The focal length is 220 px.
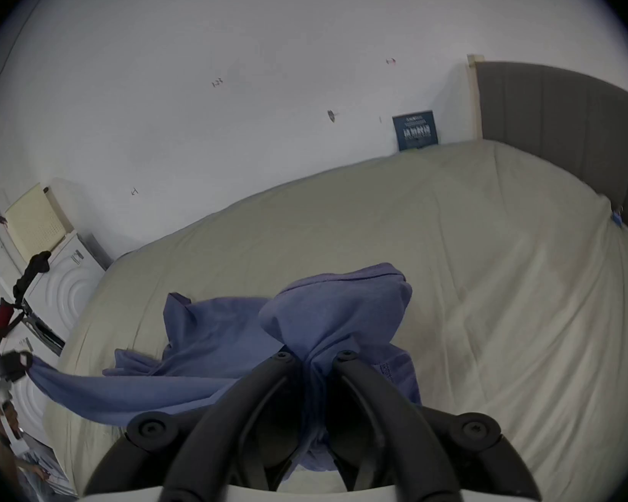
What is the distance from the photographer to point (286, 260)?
0.41 metres

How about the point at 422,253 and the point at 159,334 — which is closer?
the point at 422,253

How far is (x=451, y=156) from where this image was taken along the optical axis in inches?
20.44

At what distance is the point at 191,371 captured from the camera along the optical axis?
0.26 meters

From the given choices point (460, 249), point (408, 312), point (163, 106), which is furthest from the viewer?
point (163, 106)

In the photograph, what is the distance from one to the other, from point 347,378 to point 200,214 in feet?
3.29

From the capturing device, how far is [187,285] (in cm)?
46.1

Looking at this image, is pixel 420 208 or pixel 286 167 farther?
pixel 286 167

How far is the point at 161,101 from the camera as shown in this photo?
570 mm

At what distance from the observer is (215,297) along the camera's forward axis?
0.39 meters

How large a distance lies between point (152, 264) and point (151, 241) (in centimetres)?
45.3

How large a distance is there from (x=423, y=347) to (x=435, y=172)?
1.470ft

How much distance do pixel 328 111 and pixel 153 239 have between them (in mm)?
1066

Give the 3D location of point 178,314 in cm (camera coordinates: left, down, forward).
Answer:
(24.2, 11.3, 32.8)

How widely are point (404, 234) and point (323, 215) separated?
19.9 centimetres

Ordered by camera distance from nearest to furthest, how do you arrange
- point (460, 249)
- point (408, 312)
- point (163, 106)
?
point (408, 312) < point (460, 249) < point (163, 106)

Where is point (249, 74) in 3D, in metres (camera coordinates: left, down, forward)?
(0.221, -0.610, 0.561)

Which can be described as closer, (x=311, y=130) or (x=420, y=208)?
(x=420, y=208)

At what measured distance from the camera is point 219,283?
421 mm

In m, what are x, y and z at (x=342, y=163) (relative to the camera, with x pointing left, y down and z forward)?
(-0.110, -0.336, 0.782)

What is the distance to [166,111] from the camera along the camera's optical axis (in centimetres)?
60.0

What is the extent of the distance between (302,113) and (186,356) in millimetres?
777

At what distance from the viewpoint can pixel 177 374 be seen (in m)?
0.26
